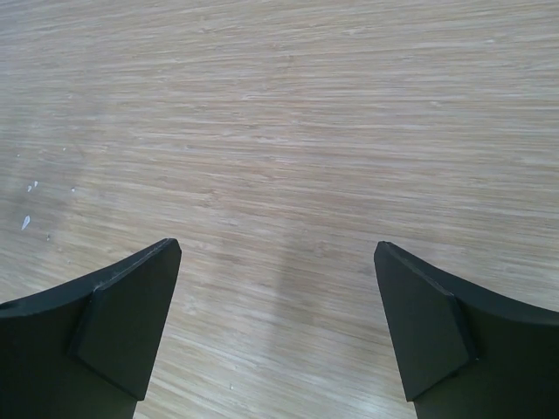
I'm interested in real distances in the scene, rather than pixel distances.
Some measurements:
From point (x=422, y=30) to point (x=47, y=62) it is 460 mm.
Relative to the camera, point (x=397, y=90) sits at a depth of 251 mm.
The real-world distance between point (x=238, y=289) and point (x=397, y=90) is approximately 188 mm.
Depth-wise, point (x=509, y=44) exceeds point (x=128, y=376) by 126 mm.
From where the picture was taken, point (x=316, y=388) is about 214 mm away.
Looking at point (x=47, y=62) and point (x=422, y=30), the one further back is point (x=47, y=62).
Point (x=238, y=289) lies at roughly 253 mm from the camera.
